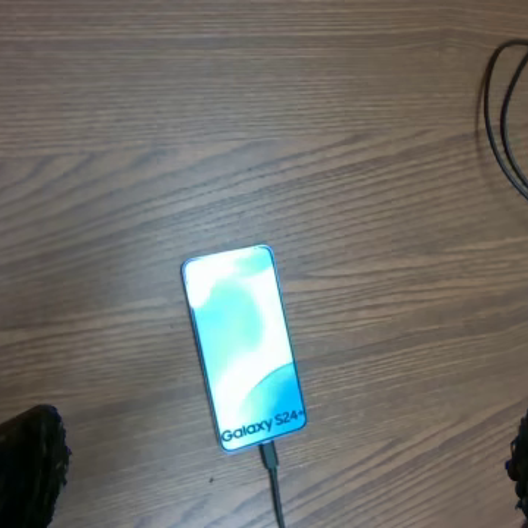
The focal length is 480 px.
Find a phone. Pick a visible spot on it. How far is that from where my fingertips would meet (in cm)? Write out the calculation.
Where the fingertips would meet: at (294, 433), depth ≈ 9.5 cm
Phone: at (231, 277), depth ≈ 38.9 cm
Forward = object depth − fingertip depth = 38.9 − 9.5 = 29.4 cm
Right of the fingertips ≈ -5.4 cm
Down from the fingertips ≈ -2.3 cm
Straight-line distance = √(forward² + right² + down²) = √(29.4² + (-5.4)² + (-2.3)²) = 30.0 cm
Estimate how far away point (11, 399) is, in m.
0.341
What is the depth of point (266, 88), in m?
0.417
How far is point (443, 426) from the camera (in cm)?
45.7
